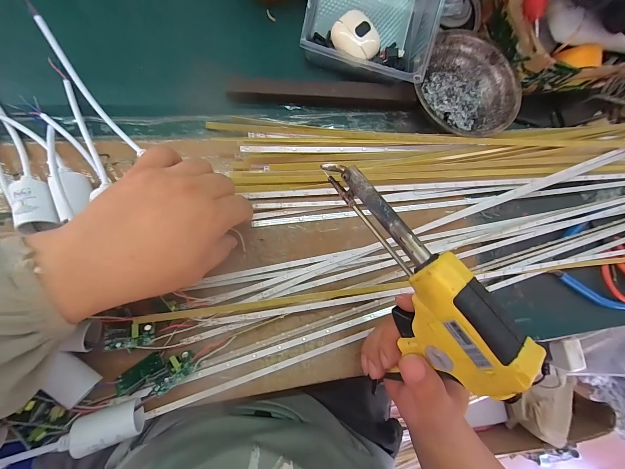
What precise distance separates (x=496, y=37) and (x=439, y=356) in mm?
380

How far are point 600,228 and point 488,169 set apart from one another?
17.2 cm

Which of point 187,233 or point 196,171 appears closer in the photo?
point 187,233

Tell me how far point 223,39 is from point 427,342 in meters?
0.419

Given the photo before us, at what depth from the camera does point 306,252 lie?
0.951 ft

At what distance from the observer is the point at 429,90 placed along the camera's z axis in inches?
12.73

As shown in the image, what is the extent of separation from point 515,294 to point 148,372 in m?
0.395

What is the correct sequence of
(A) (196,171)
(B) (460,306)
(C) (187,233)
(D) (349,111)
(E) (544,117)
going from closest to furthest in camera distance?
1. (B) (460,306)
2. (C) (187,233)
3. (A) (196,171)
4. (D) (349,111)
5. (E) (544,117)

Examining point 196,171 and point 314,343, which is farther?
point 314,343

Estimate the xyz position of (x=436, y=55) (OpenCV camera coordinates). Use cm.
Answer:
(14.7, -21.3, 32.4)

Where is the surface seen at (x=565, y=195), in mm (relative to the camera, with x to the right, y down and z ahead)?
(326, -50, 349)

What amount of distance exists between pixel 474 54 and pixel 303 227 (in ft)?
0.965

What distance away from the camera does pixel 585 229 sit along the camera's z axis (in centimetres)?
33.5

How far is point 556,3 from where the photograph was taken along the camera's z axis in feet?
0.938

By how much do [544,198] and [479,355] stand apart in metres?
0.290

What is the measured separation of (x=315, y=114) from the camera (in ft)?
1.023

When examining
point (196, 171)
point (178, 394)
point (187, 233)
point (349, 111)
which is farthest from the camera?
point (349, 111)

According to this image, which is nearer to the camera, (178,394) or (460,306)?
(460,306)

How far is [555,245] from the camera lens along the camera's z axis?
1.066ft

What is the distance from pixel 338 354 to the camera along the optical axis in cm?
28.2

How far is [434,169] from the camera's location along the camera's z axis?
30.3 centimetres

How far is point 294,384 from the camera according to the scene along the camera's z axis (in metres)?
0.276

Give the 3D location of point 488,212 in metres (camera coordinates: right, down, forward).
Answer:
(0.216, -0.027, 0.333)
